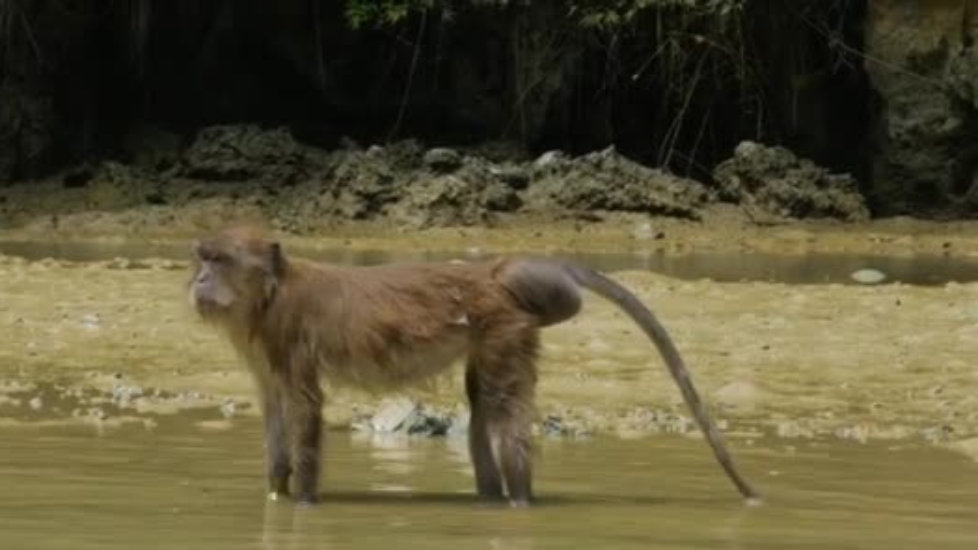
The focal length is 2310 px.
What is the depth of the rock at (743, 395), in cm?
1071.1
